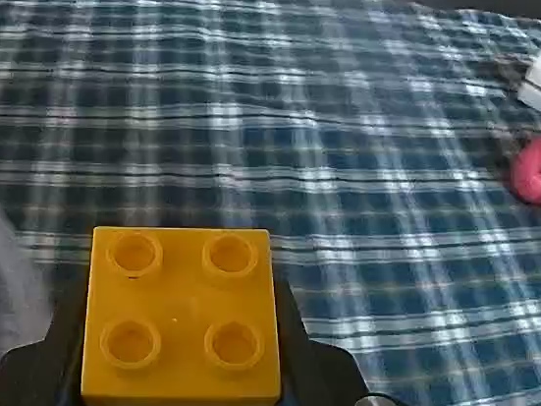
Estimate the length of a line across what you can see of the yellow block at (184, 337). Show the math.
Actual size ≈ 3.1 cm
Edges: (84, 335), (278, 340)
Apparent size = √((278 − 84)² + (340 − 335)²) = 194 px
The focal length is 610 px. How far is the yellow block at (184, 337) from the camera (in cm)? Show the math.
Distance = focal length × actual size ÷ apparent size = 610 × 3.1 ÷ 194 = 9.7 cm
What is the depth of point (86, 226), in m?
0.229
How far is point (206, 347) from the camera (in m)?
0.089
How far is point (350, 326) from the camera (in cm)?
20.1
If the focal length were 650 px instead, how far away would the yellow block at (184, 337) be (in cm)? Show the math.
Distance = focal length × actual size ÷ apparent size = 650 × 3.1 ÷ 194 = 10.4 cm
